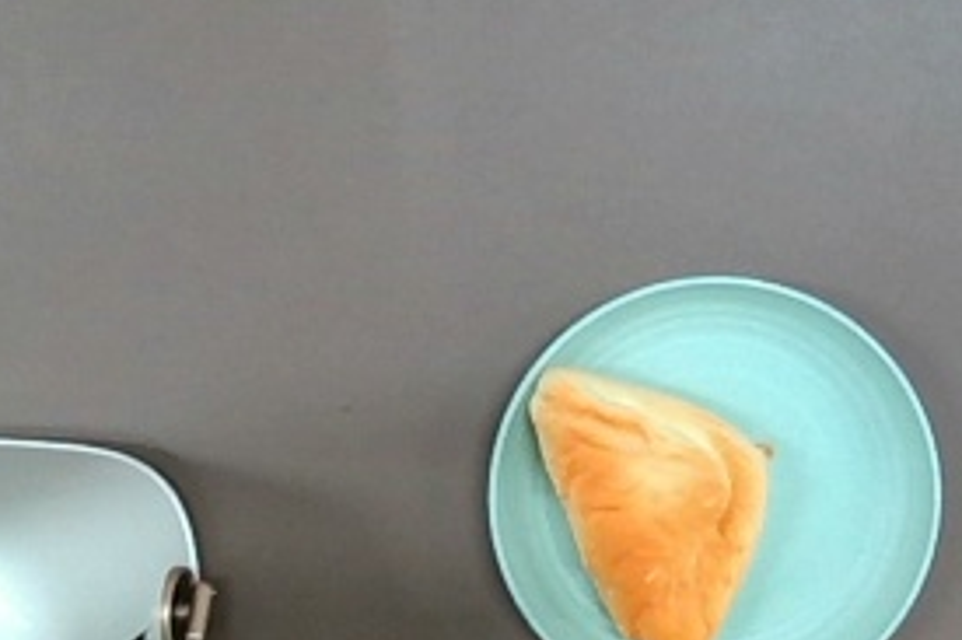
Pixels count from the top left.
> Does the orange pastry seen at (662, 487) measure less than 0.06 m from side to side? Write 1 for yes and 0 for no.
0
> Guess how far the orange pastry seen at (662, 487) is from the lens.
About 0.581 m
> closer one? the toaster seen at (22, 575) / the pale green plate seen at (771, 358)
The toaster
